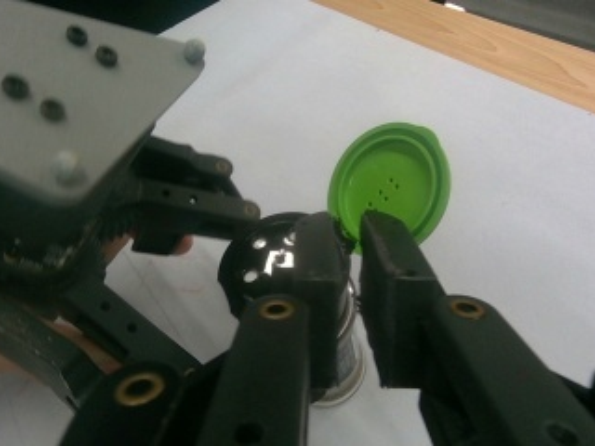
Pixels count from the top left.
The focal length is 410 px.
### Is the point at <497, 26> nearer to the point the photo was taken from than the green flip lid @ <393, 183>?
A) No
B) Yes
A

### Estimate depth: the point at <374, 387>.
A) 0.194 meters
B) 0.883 meters
C) 0.091 meters
D) 0.414 meters
A

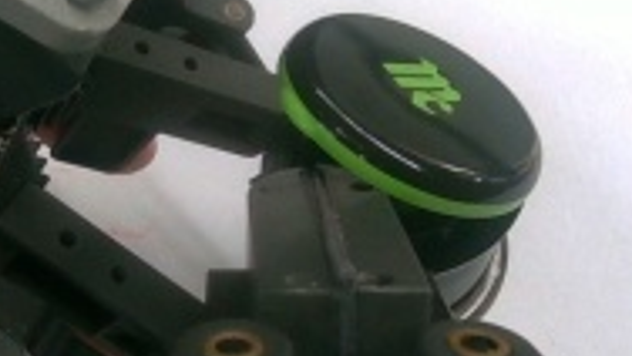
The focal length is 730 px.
### Is the point at <310, 129> nearer to the point the photo was taken from than the point at <35, 95>?
A) No
B) Yes
A

### Estimate depth: the point at <613, 45>.
A) 0.261 meters
B) 0.418 meters
A

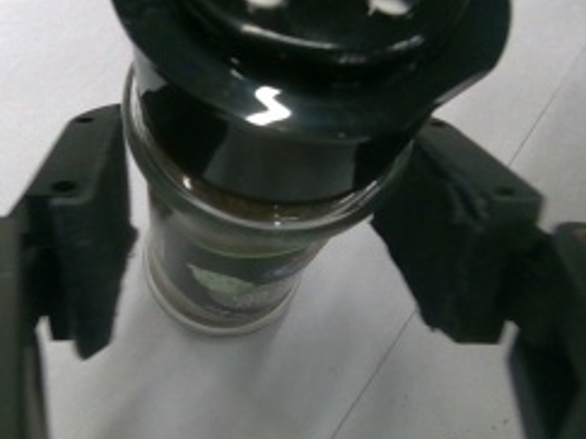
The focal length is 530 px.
### Is the point at <264, 420> nearer to the point the photo was taken from than the point at <514, 63>?
A) Yes
B) No
A

### Estimate depth: the point at <66, 425>.
A) 0.055 meters
B) 0.025 meters
C) 0.120 meters
C

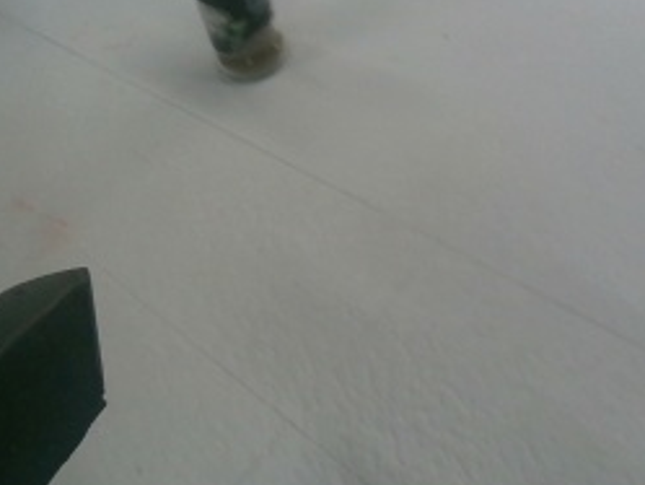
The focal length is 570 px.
### Is the point at <441, 405> nearer to the point the photo was taken from than the jar @ <231, 6>?
A) Yes
B) No
A

### Estimate depth: the point at <615, 411>.
A) 0.328 meters
B) 0.101 meters
C) 0.056 meters
D) 0.182 meters
D

